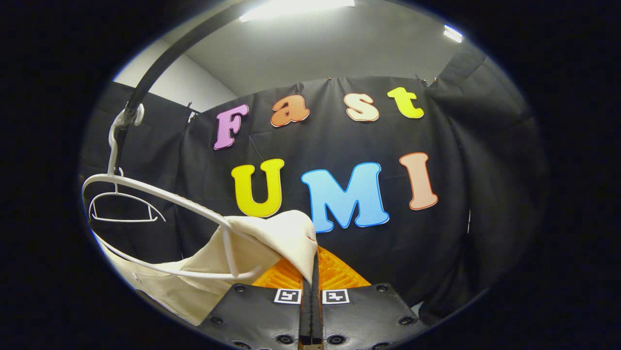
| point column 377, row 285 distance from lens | 6.6 cm. |
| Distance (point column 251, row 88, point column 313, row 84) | 194.4 cm. |
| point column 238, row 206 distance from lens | 70.1 cm. |
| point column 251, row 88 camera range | 205.1 cm. |
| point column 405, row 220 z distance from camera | 56.8 cm. |
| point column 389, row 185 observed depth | 60.5 cm. |
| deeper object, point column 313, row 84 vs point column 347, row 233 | Point column 313, row 84. |
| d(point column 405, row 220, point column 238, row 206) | 79.4 cm. |
